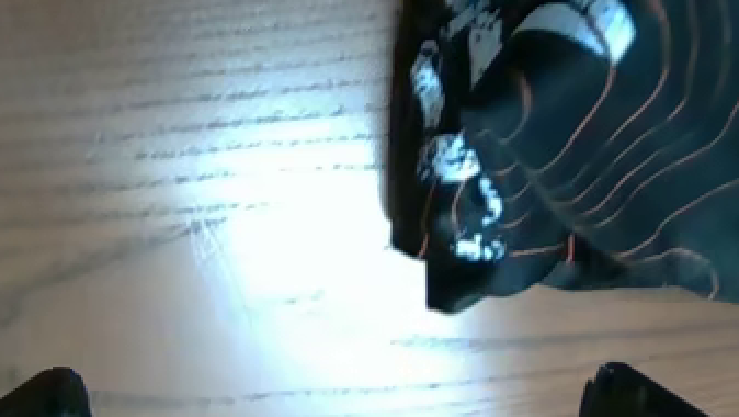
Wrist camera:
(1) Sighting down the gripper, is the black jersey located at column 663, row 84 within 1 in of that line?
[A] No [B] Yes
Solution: A
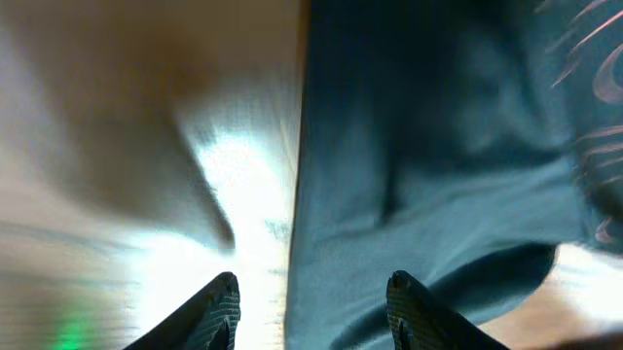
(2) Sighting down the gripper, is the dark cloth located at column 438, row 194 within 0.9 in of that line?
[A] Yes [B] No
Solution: B
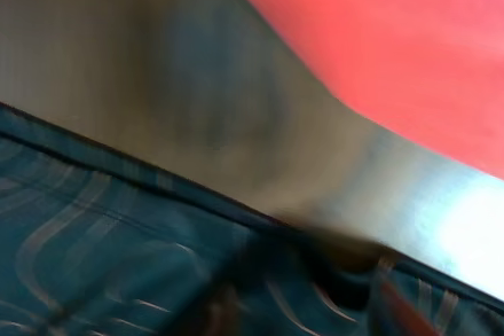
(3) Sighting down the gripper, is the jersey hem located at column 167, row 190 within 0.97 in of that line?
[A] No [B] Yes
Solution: A
